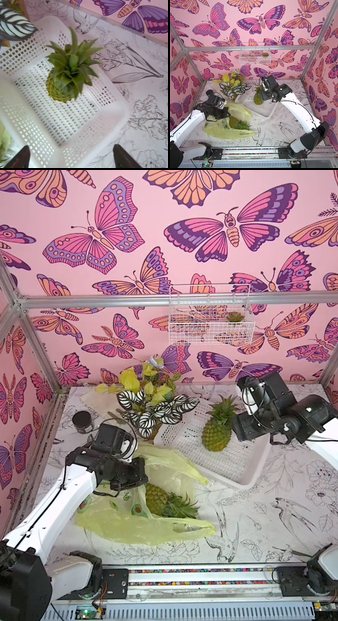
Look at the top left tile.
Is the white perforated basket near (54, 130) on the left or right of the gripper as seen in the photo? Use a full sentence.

To grasp the white perforated basket near (54, 130), the jaws have to slide left.

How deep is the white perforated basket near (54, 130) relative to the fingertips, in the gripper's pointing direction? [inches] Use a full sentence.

Projected onto the approach axis, the distance from the fingertips to the white perforated basket near (54, 130) comes to 7.6 in.

